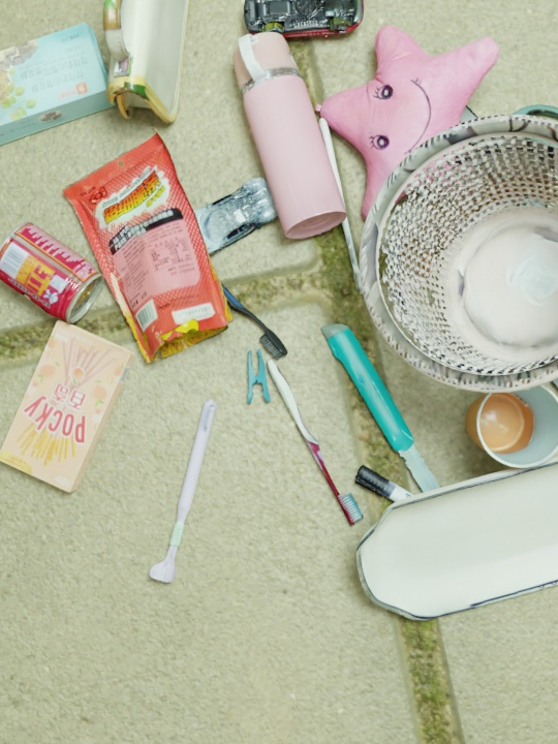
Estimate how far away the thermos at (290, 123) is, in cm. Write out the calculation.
Edges: (254, 34), (318, 234)
Real size across the line of sight ≈ 20.6 cm
Size in the image = √((318 - 254)² + (234 - 34)²) = 210 px
Focal length ≈ 950 px
Depth = focal length × real size / size in the image = 950 × 20.6 / 210 = 93.2 cm
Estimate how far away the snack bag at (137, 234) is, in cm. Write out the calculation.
Edges: (112, 160), (198, 343)
Real size across the line of sight ≈ 20.2 cm
Size in the image = √((198 - 112)² + (343 - 160)²) = 202 px
Depth = focal length × real size / size in the image = 950 × 20.2 / 202 = 95.0 cm
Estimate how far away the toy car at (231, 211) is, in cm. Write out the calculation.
Edges: (201, 234), (270, 194)
Real size across the line of sight ≈ 8.1 cm
Size in the image = √((270 - 201)² + (234 - 194)²) = 80 px
Depth = focal length × real size / size in the image = 950 × 8.1 / 80 = 96.2 cm
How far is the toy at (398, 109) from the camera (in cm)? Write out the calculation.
Edges: (496, 42), (361, 216)
Real size across the line of sight ≈ 21.6 cm
Size in the image = √((496 - 361)² + (216 - 42)²) = 220 px
Depth = focal length × real size / size in the image = 950 × 21.6 / 220 = 93.3 cm
